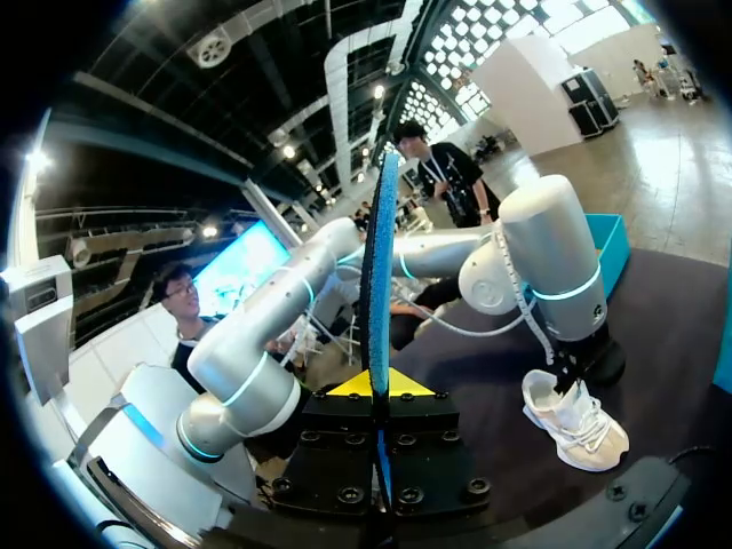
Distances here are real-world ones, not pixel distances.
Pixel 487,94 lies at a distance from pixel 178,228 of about 8.72 m.
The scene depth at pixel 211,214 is 5.46 m.
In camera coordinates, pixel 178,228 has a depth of 4.81 m.
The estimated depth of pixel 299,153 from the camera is 6.45 m.
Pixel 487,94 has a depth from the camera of 4.02 m.
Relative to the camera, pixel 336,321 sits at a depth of 2.83 m.
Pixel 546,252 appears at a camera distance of 0.20 m.
